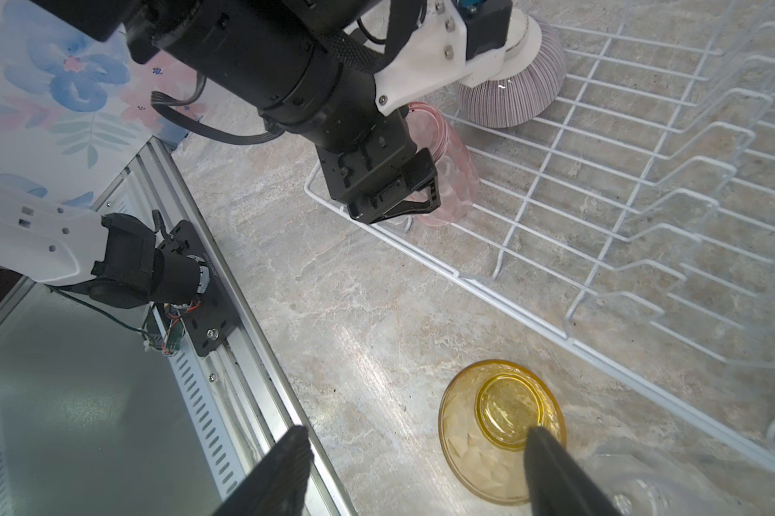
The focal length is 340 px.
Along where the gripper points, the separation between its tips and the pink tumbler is 22.0 centimetres.
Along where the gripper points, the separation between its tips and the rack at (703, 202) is 21.5 centimetres.
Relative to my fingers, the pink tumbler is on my right.
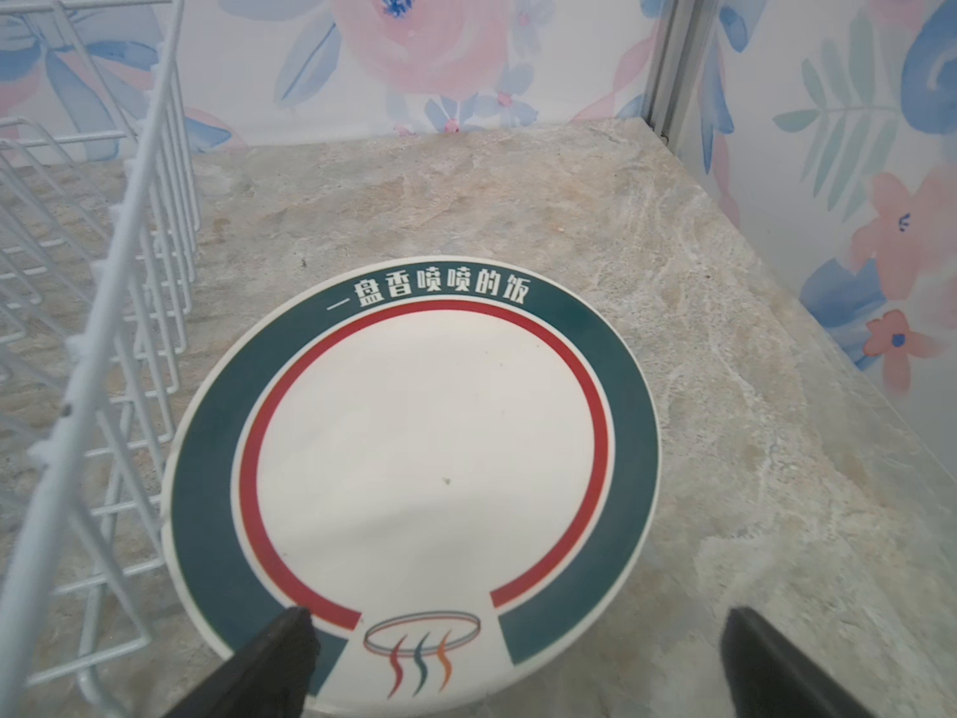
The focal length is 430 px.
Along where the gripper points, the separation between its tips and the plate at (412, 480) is 7.4 centimetres.
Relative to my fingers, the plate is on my left.
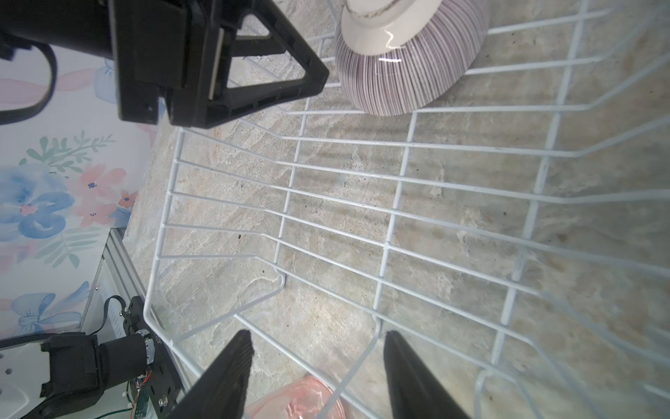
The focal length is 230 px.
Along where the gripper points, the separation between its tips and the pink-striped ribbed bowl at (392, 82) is 11.8 centimetres.
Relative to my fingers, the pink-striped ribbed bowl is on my right.
